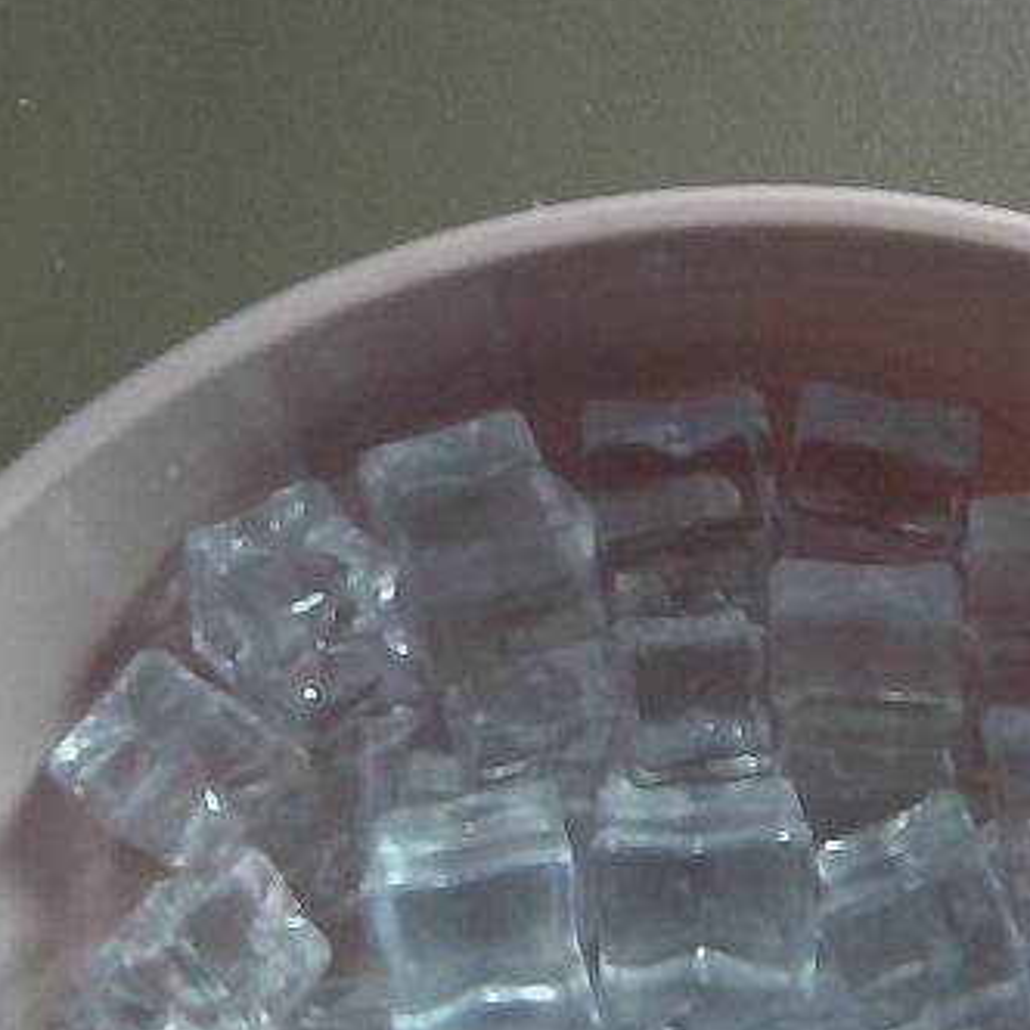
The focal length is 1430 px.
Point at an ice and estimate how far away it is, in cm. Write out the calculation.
Position in the image: (702, 879)
Opposite edges: (594, 900), (811, 895)
Size in the image = √((811 − 594)² + (900 − 895)²) = 217 px
Physical size ≈ 2.5 cm
Depth = focal length × physical size / size in the image = 1430 × 2.5 / 217 = 16.5 cm
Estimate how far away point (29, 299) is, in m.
0.217
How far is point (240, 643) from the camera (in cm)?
16.4
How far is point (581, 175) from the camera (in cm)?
21.9
